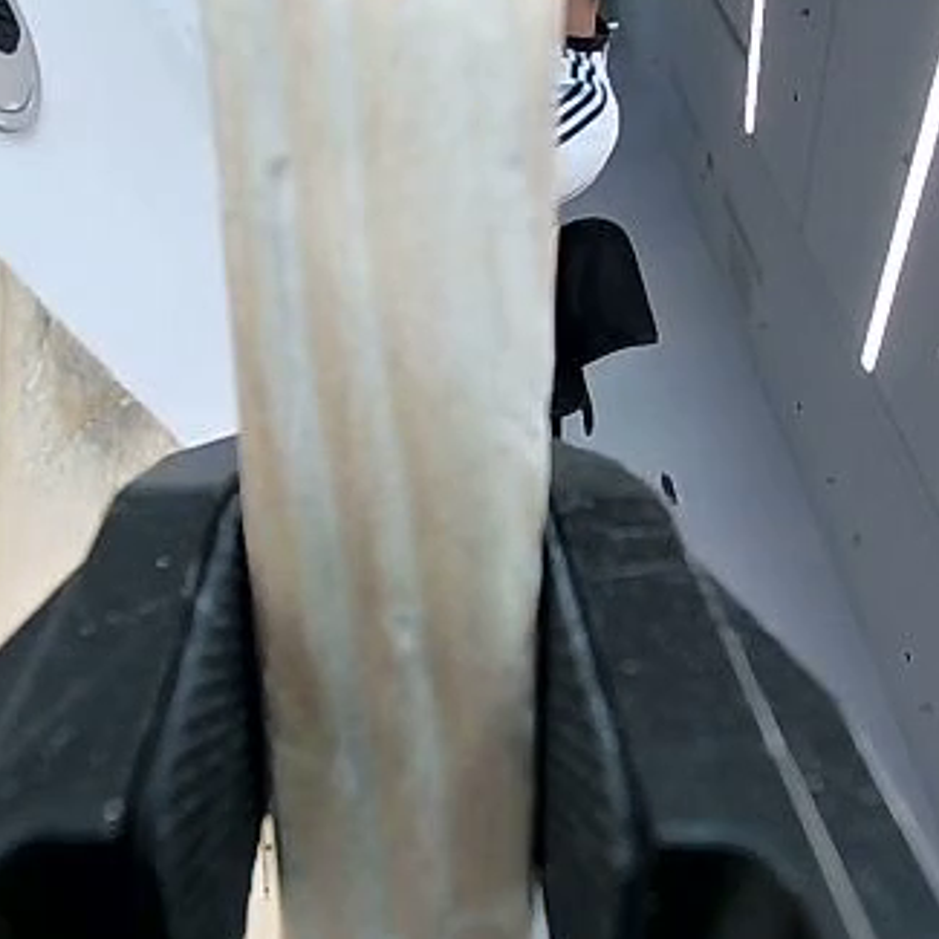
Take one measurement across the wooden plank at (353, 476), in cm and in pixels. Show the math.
Physical size ≈ 2.3 cm
Edge pixels: (243, 478), (543, 474)
Size in pixels = √((543 - 243)² + (478 - 474)²) = 300 px
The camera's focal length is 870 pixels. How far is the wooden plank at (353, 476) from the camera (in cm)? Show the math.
Distance from the camera = focal length · physical size / size in pixels = 870 · 2.3 / 300 = 6.7 cm
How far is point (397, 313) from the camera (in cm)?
6.3
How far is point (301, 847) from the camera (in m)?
0.073
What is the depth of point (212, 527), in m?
0.070
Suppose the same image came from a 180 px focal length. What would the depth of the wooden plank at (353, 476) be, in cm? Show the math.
Distance from the camera = focal length · physical size / size in pixels = 180 · 2.3 / 300 = 1.4 cm
